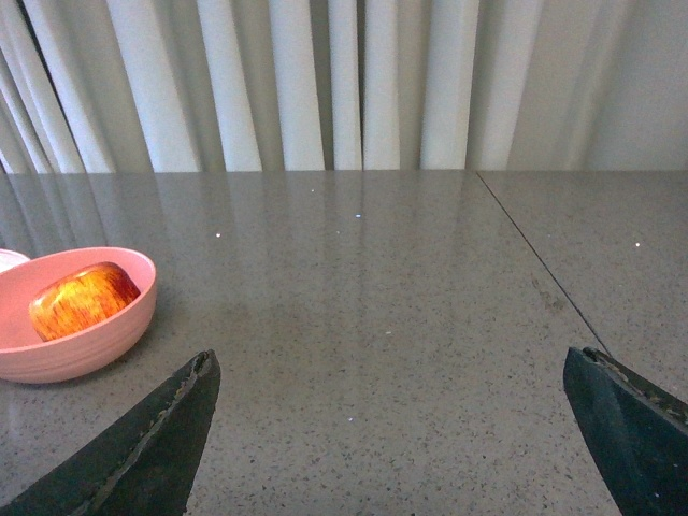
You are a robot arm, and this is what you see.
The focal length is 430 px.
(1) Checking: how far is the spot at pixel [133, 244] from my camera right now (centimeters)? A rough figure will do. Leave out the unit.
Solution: 49
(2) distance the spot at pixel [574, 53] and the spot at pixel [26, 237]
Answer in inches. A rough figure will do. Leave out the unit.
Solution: 31
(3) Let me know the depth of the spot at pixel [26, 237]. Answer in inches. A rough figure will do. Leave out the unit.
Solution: 20
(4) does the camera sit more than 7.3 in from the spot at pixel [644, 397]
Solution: no
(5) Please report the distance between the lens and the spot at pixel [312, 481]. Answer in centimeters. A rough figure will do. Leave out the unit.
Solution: 23
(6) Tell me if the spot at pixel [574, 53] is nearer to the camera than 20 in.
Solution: no
